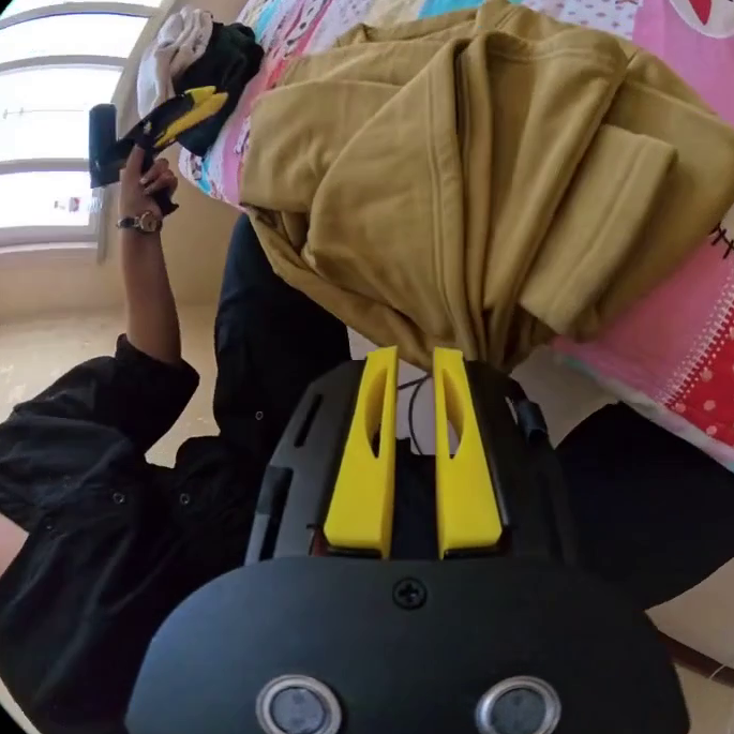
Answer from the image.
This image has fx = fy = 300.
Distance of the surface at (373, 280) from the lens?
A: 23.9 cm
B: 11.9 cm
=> A: 23.9 cm
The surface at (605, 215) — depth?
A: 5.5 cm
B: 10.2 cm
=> B: 10.2 cm
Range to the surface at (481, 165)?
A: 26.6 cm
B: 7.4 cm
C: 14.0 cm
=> C: 14.0 cm
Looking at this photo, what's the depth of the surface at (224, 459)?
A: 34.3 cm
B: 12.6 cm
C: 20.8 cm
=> A: 34.3 cm
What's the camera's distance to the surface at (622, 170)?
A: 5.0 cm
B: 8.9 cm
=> B: 8.9 cm
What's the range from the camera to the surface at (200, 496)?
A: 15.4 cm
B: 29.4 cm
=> B: 29.4 cm
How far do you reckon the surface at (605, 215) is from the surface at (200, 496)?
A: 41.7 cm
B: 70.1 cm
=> A: 41.7 cm
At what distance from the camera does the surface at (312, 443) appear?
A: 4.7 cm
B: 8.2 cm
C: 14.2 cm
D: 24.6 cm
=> B: 8.2 cm
